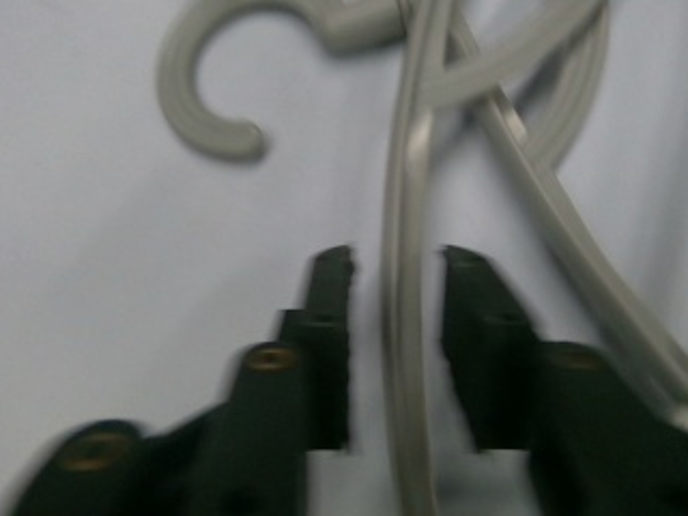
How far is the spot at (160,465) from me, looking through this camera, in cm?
6.1 centimeters
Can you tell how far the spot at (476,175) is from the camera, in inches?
5.1 inches
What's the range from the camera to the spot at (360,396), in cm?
10.1 centimeters
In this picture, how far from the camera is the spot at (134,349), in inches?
5.1 inches
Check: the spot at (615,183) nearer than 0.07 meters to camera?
no
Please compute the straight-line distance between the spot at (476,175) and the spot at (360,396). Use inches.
2.7 inches
